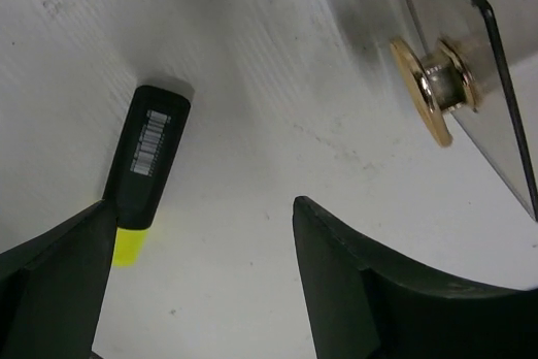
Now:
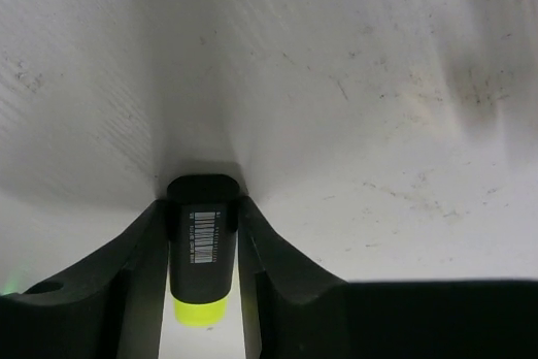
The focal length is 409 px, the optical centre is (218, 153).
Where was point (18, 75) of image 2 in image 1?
[43, 3]
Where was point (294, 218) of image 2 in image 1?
[241, 161]
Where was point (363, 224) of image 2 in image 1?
[299, 174]
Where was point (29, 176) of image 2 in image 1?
[35, 100]
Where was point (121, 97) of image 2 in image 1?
[112, 26]
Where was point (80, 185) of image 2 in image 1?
[73, 111]
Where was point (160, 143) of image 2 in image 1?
[137, 72]
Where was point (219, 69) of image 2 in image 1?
[181, 7]
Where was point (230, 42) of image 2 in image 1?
out of view
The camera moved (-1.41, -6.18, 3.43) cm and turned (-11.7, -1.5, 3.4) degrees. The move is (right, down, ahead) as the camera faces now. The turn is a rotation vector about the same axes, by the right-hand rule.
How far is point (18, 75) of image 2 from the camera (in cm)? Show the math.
In image 1: (43, 3)
Lens distortion: small
With the camera's turn undone = (43, 3) rotated by (11.7, 1.5, -3.4) degrees = (27, -86)
Shift in y = -86 − 75 = -161 px
Pixels from centre = -86 − 153 = -239 px
Depth = (focal length × move down − pixels from centre × move ahead) / shift = (409 × (-6.18) − (-239) × 3.43) / (-161) = (-2527.62 − (-819.77)) / (-161) = -1707.85 / (-161) = 10.6 cm
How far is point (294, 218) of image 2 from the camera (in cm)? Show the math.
In image 1: (241, 161)
Lens distortion: small
With the camera's turn undone = (241, 161) rotated by (11.7, 1.5, -3.4) degrees = (250, 75)
Shift in y = 75 − 218 = -143 px
Pixels from centre = 75 − 153 = -78 px
Depth = (focal length × move down − pixels from centre × move ahead) / shift = (409 × (-6.18) − (-78) × 3.43) / (-143) = (-2527.62 − (-267.54)) / (-143) = -2260.08 / (-143) = 15.8 cm
